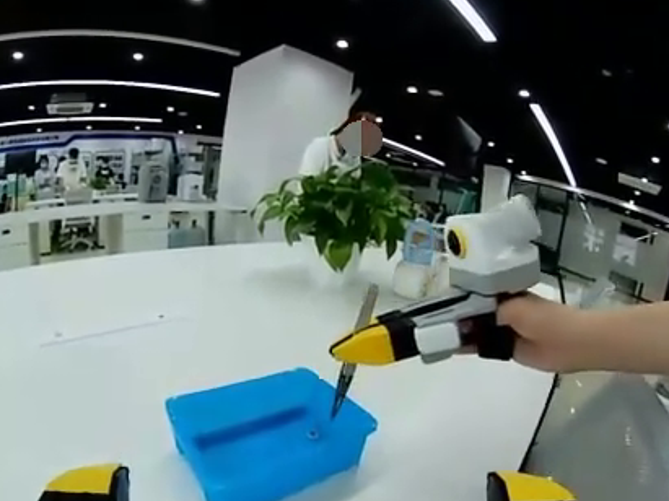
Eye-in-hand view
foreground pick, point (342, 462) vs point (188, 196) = point (342, 462)
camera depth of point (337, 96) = 3.18 metres
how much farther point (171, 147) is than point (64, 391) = 4.71 metres
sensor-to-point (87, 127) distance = 4.01 metres
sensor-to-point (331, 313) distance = 0.70 metres
